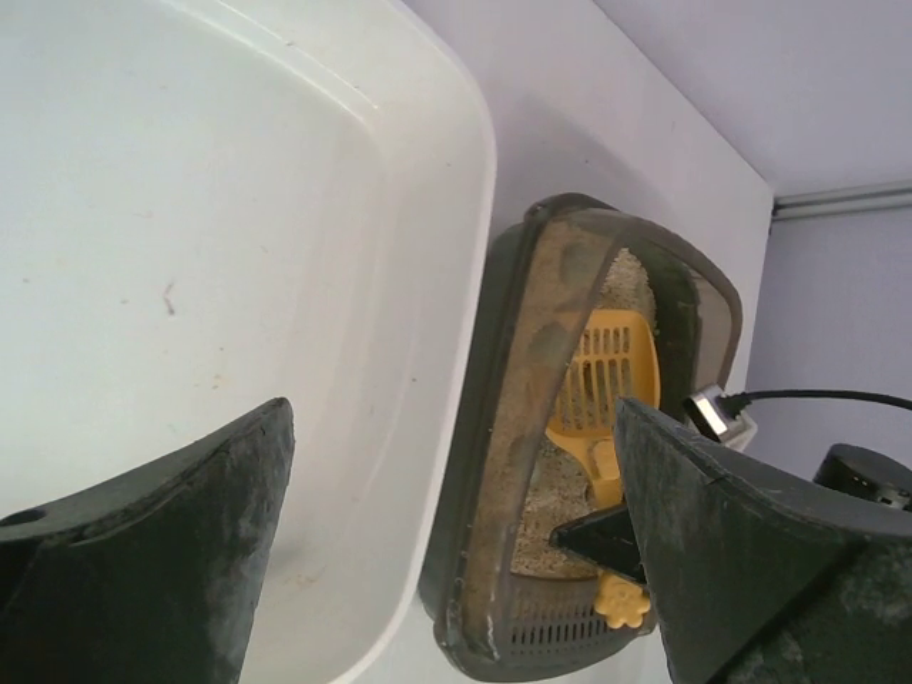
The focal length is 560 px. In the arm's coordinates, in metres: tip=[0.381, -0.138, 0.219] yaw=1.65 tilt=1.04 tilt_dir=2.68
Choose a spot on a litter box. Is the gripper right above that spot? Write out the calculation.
Litter box: pixel (510, 623)
Spot straight below the gripper: (215, 367)
Offset right in the image ~ 0.164 m
Offset up in the image ~ -0.179 m
Image right, in the arm's axes = (cos(yaw), sin(yaw)) = (cos(1.65), sin(1.65)) = (-0.079, 0.997)
Image up, in the arm's axes = (-sin(yaw), cos(yaw)) = (-0.997, -0.079)
Move = offset right * image right + offset up * image up = 0.164 * (-0.079, 0.997) + (-0.179) * (-0.997, -0.079) = (0.166, 0.178) m
Target = tip + move = (0.381, -0.138) + (0.166, 0.178) = (0.547, 0.040) m
Distance to move = sqrt(0.166**2 + 0.178**2) = 0.243 m
Lined up (within 0.02 m)? 0.243 >= 0.02, so no
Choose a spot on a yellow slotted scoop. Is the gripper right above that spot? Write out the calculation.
Yellow slotted scoop: pixel (616, 364)
Spot straight below the gripper: (215, 367)
Offset right in the image ~ 0.344 m
Offset up in the image ~ -0.018 m
Image right, in the arm's axes = (cos(yaw), sin(yaw)) = (cos(1.65), sin(1.65)) = (-0.079, 0.997)
Image up, in the arm's axes = (-sin(yaw), cos(yaw)) = (-0.997, -0.079)
Move = offset right * image right + offset up * image up = 0.344 * (-0.079, 0.997) + (-0.018) * (-0.997, -0.079) = (-0.009, 0.344) m
Target = tip + move = (0.381, -0.138) + (-0.009, 0.344) = (0.372, 0.206) m
Distance to move = sqrt((-0.009)**2 + 0.344**2) = 0.344 m
Lined up (within 0.02 m)? 0.344 >= 0.02, so no
